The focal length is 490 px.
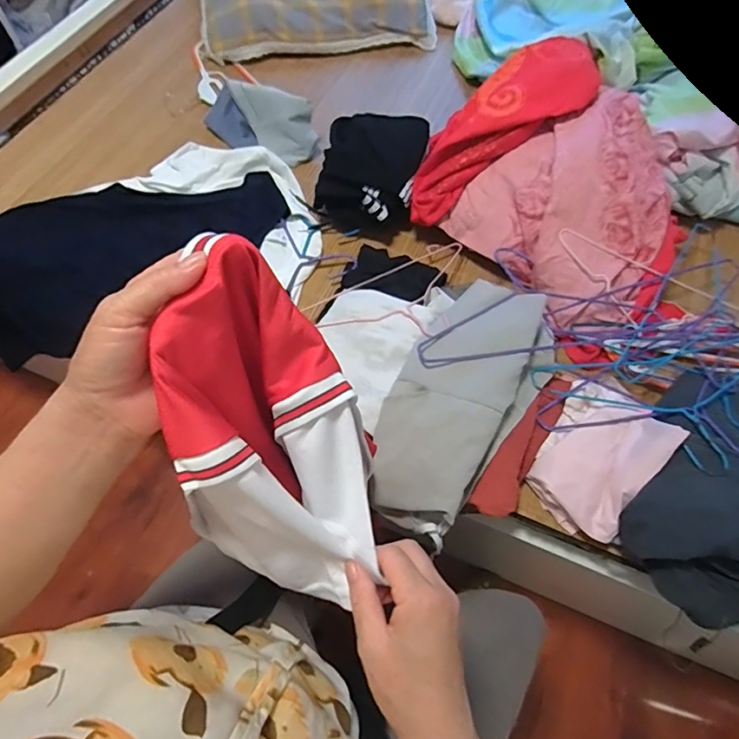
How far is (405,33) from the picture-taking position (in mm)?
1143

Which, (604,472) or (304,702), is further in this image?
(604,472)

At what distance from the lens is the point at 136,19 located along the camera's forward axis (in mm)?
1129

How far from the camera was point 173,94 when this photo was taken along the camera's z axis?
106.0 centimetres

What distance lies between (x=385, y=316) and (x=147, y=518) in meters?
0.731

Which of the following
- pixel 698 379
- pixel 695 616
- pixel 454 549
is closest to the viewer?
pixel 695 616

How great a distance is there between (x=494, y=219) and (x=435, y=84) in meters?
0.490

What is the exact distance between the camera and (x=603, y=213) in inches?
30.89

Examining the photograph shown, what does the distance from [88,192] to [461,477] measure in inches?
33.40

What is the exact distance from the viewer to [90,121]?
1001 mm

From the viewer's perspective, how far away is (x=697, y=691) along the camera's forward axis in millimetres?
994

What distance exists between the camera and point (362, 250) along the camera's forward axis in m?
0.852

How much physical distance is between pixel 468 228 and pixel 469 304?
18.7cm

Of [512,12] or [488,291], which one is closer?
[488,291]

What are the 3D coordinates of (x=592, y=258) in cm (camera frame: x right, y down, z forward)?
(36.0, -17.8, 78.4)

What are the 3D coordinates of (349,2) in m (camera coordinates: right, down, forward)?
(-0.046, -0.831, 1.099)

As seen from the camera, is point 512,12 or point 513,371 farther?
point 512,12

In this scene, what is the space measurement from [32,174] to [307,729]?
1.041 meters

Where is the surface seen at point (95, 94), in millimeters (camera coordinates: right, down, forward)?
(-585, -589, 1039)

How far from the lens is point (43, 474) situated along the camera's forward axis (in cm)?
29.3

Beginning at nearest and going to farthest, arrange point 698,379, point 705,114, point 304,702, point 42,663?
point 42,663 → point 304,702 → point 698,379 → point 705,114

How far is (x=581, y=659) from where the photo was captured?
38.61 inches

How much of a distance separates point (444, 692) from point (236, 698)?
137 mm
